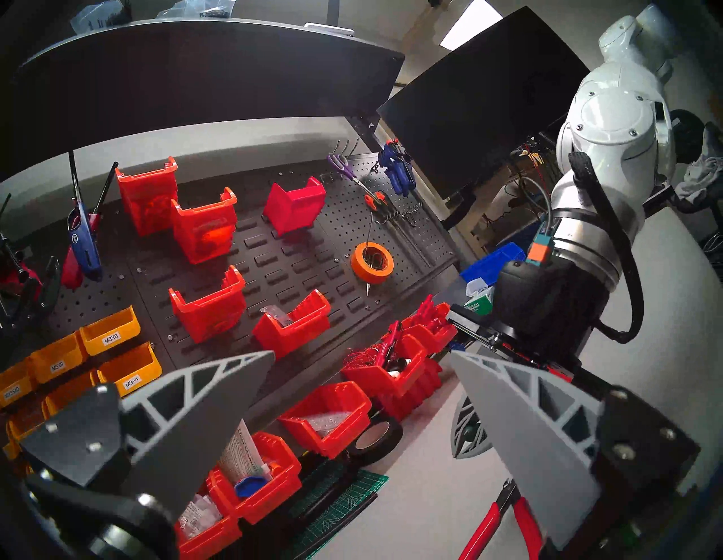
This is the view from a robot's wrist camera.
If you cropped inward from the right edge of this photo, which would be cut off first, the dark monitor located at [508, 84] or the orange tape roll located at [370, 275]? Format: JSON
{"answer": "the dark monitor"}
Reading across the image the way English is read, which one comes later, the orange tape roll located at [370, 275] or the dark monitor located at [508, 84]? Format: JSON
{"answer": "the dark monitor"}
